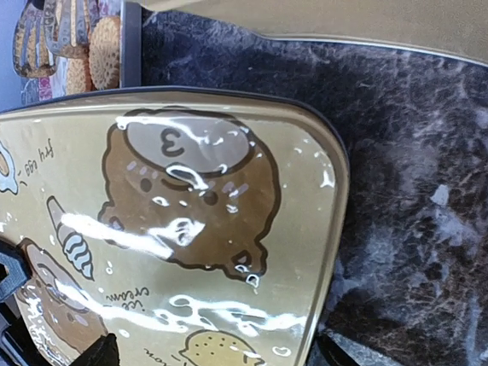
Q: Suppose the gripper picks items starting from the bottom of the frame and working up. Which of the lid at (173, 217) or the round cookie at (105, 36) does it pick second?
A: the round cookie
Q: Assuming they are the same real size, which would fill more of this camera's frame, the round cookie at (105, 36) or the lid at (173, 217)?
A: the lid
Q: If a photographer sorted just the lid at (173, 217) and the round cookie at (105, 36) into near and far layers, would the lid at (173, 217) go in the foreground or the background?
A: the foreground
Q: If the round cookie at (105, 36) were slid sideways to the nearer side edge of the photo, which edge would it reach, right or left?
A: left
